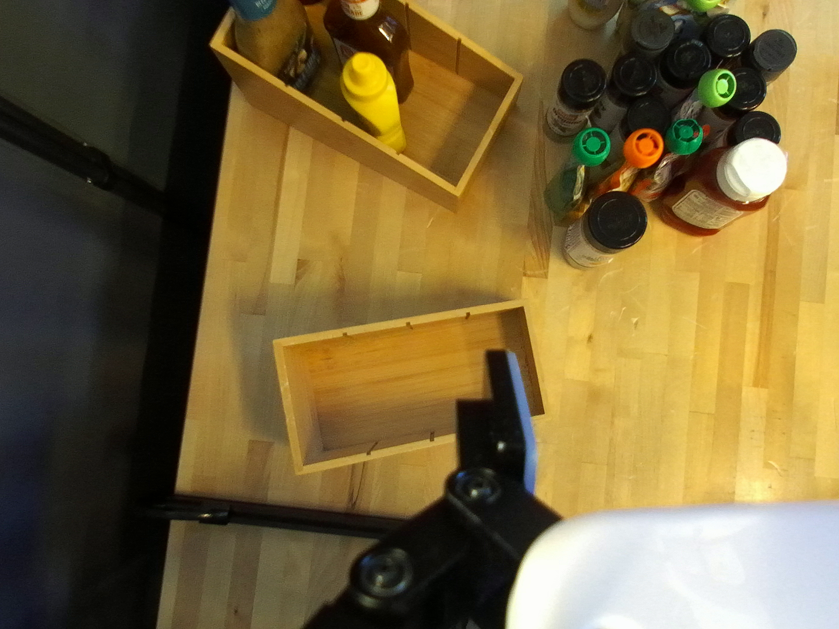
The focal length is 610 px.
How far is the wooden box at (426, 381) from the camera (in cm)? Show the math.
Physical span: about 26.4 cm
Edge pixels: (283, 407), (535, 363)
Span in pixels = sqrt((535 - 283)^2 + (407 - 363)^2) = 256 px
Distance = focal length * physical span / span in pixels = 610 * 26.4 / 256 = 62.9 cm
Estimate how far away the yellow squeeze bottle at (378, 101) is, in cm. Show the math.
Physical span: about 4.1 cm
Edge pixels: (358, 112), (396, 92)
Span in pixels = sqrt((396 - 358)^2 + (112 - 92)^2) = 43 px
Distance = focal length * physical span / span in pixels = 610 * 4.1 / 43 = 58.2 cm
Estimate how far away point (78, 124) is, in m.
0.70
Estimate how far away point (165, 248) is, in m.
0.89
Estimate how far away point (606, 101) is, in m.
0.62
